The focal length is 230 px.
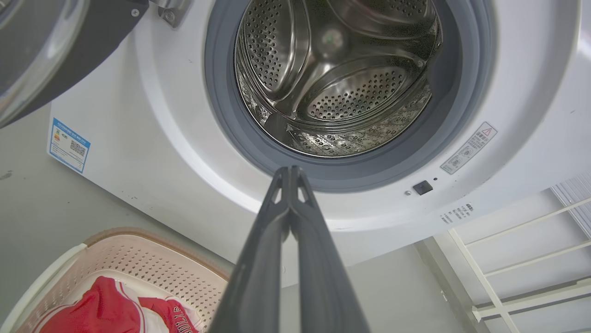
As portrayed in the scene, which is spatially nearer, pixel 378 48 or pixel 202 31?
pixel 202 31

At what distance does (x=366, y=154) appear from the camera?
0.403 m

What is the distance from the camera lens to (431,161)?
12.88 inches

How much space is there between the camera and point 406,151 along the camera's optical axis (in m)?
0.340

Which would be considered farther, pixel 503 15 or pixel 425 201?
pixel 425 201

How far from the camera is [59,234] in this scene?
1.282 ft

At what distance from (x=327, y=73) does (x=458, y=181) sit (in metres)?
0.440

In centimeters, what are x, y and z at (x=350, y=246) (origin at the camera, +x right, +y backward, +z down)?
(10.9, -44.0, 16.4)

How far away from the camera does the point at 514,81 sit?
0.807ft

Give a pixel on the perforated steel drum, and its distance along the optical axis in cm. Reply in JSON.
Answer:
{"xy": [360, 92], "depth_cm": 66.7}

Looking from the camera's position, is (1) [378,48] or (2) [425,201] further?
(1) [378,48]

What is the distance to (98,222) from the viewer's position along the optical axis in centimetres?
44.1

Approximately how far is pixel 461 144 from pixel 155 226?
1.939ft

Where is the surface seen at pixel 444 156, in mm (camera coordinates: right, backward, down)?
(213, -318, -7)

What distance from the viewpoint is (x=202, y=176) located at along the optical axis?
38.5cm

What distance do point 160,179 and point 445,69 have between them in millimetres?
474

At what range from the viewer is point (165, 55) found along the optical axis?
0.949 feet

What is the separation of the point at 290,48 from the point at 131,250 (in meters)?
0.580
